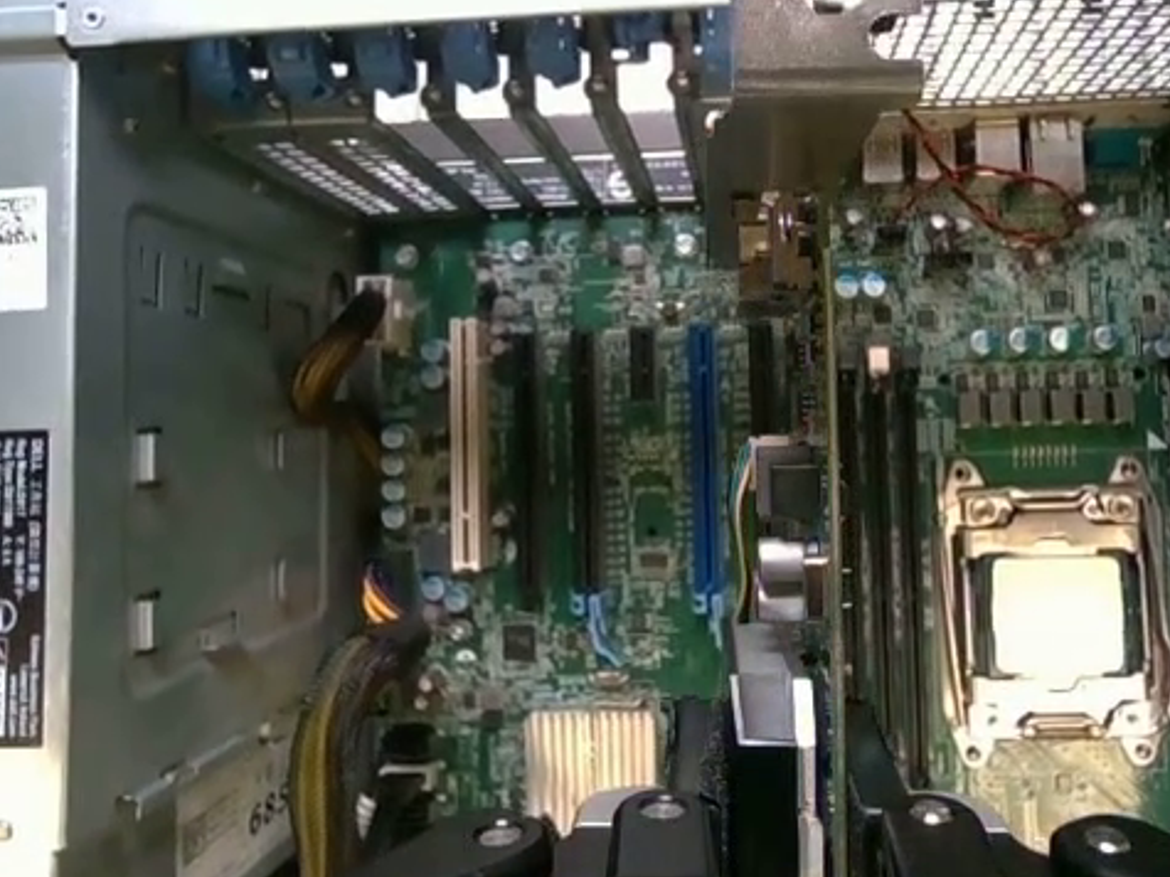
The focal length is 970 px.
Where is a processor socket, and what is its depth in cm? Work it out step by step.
Location: (1057, 649)
Edge pixels: (1055, 489), (1059, 738)
Apparent size = sqrt((1059 - 1055)^2 + (738 - 489)^2) = 249 px
Real size ≈ 8.3 cm
Depth = focal length * real size / apparent size = 970 * 8.3 / 249 = 32.3 cm
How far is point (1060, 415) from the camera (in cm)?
32.7
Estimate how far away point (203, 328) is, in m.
0.251
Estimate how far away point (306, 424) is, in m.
0.306
